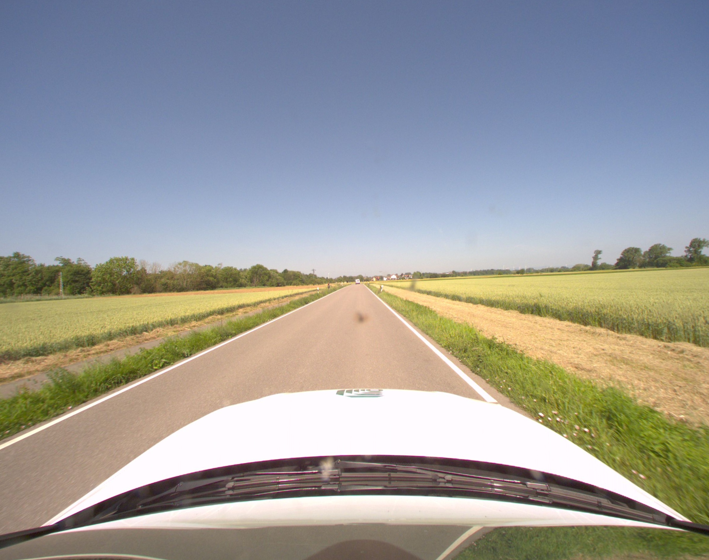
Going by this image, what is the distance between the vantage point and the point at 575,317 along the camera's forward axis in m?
11.3

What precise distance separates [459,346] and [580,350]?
4204mm

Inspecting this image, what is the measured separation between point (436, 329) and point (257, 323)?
722cm

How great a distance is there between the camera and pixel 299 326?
1031cm

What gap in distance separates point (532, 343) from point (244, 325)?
371 inches

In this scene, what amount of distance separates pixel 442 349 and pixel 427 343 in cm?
62

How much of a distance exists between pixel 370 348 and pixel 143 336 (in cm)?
1029

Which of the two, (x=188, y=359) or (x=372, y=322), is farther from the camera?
(x=372, y=322)

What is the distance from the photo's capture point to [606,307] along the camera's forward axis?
10.6 metres

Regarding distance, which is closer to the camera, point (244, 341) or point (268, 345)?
point (268, 345)

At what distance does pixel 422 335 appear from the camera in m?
7.95

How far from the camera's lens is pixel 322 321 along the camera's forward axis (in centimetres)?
1135

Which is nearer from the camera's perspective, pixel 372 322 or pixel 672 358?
pixel 672 358

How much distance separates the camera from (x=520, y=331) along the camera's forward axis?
9737mm

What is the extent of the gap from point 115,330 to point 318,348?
9559 millimetres

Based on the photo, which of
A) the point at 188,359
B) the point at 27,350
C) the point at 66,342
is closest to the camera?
the point at 188,359

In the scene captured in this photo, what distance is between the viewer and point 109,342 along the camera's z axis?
9964 mm

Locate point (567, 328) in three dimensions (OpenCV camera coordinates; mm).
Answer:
(7710, 1727, 10400)

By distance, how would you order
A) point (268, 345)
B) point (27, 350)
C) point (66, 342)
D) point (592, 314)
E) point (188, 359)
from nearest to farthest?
point (188, 359) → point (268, 345) → point (27, 350) → point (66, 342) → point (592, 314)

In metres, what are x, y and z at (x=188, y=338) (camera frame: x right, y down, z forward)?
(-4.44, 1.55, 7.69)

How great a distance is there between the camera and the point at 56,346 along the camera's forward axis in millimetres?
9015

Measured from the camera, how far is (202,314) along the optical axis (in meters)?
17.4

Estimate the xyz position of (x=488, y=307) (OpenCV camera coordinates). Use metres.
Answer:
(8.18, 1.64, 17.55)
